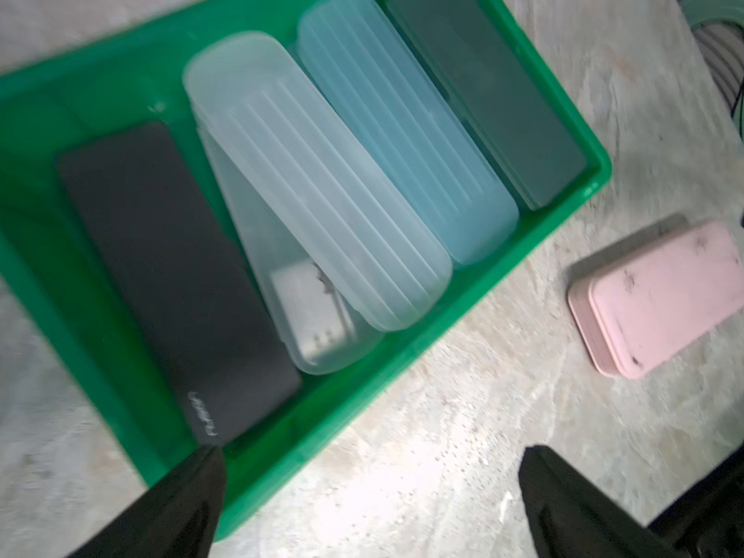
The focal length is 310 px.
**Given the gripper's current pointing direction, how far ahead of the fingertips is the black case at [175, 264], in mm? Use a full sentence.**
Along the gripper's pointing direction, the black case at [175, 264] lies ahead of the fingertips by 116 mm.

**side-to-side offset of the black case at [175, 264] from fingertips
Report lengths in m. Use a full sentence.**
Taken left-right from the claw, the black case at [175, 264] is located 0.124 m left.

